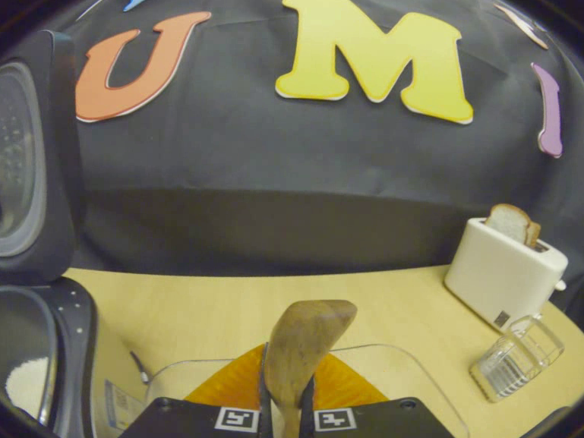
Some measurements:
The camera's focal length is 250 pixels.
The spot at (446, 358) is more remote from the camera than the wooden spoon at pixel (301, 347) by 16.8cm.
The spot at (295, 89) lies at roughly 36.6cm from the camera.
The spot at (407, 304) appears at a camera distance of 38.7cm.
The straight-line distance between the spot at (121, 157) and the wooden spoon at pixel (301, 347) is 47.6cm.
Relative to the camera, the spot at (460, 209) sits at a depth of 41.3cm.
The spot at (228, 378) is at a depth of 8.7cm.
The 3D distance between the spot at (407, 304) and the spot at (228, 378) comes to 39.1cm.
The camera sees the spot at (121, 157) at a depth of 37.9cm.
